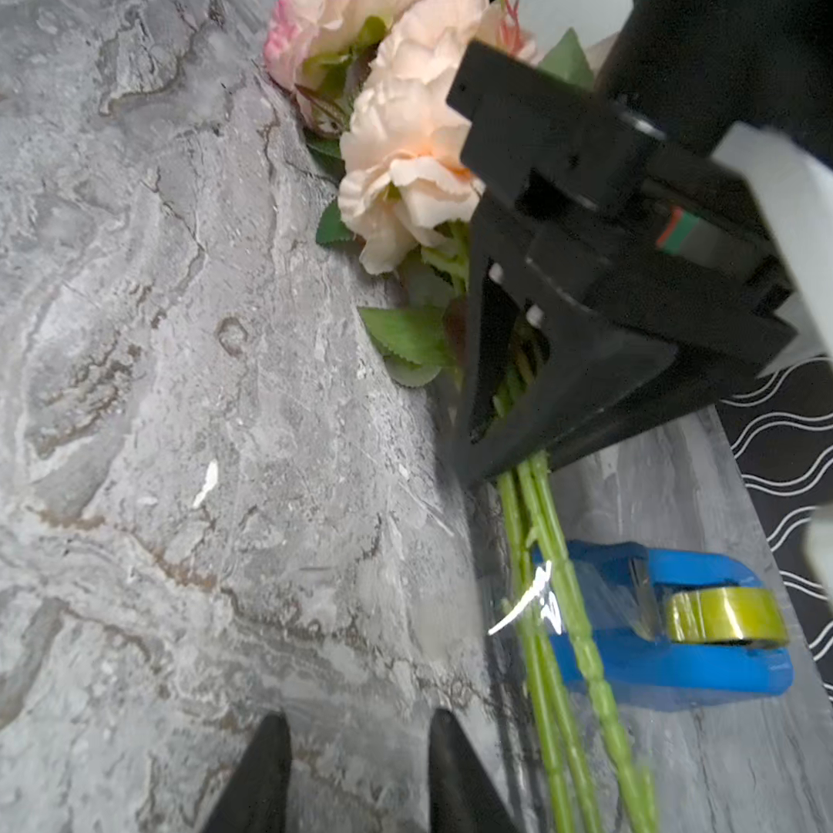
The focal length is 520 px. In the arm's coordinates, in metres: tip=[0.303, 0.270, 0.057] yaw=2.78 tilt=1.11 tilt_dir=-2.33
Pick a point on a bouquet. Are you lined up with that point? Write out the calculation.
Bouquet: pixel (381, 80)
Going straight down, the gripper lands at: (243, 747)
Offset right in the picture ≈ -0.001 m
Offset up in the picture ≈ 0.192 m
Picture right, in the arm's axes = (cos(yaw), sin(yaw)) = (cos(2.78), sin(2.78)) = (-0.935, 0.354)
Picture up, in the arm's axes = (-sin(yaw), cos(yaw)) = (-0.354, -0.935)
Move = offset right × picture right + offset up × picture up = -0.001 × (-0.935, 0.354) + 0.192 × (-0.354, -0.935) = (-0.067, -0.180) m
Target = tip + move = (0.303, 0.270) + (-0.067, -0.180) = (0.236, 0.090) m
Length of the move = √((-0.067)² + (-0.180)²) = 0.192 m
Lined up (within 0.02 m)? 0.192 ≥ 0.02, so no
